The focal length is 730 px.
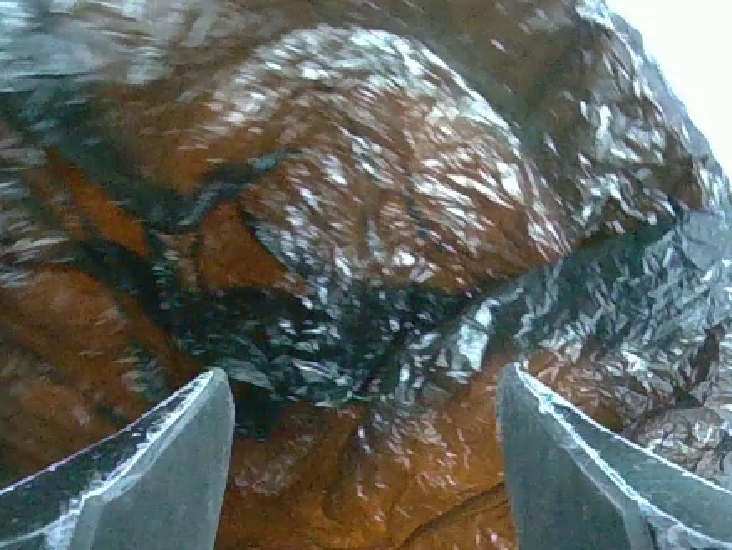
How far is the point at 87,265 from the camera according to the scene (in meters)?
0.258

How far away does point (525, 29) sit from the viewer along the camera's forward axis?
0.737 ft

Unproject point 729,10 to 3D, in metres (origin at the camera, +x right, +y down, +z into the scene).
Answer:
(0.255, -0.185, 0.510)

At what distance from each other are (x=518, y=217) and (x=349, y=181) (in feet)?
0.247

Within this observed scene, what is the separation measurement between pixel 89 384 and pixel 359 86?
0.146 metres

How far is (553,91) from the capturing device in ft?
0.760

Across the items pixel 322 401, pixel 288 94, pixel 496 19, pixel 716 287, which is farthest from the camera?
pixel 322 401

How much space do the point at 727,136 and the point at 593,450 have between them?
46.7 cm

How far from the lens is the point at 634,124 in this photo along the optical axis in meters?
0.216

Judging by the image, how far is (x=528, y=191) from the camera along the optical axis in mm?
259

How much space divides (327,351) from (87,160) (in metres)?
0.153

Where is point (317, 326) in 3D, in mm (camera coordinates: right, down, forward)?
(-23, 25, 347)

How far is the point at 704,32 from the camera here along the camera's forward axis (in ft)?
1.656

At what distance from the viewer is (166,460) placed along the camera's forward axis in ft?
0.336

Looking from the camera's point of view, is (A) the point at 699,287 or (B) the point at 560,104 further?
(B) the point at 560,104

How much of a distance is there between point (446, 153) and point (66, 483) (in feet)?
0.688

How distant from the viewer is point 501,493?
25.1cm

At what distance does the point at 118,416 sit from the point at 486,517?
0.140m

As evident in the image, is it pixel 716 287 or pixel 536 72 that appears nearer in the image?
pixel 716 287

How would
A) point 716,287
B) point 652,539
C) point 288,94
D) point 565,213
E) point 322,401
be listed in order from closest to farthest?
point 652,539 → point 716,287 → point 565,213 → point 288,94 → point 322,401

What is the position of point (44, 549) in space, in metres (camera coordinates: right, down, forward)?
(-0.030, 0.025, 0.066)

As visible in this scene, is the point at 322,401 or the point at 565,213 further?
the point at 322,401

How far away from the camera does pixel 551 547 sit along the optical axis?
4.23 inches
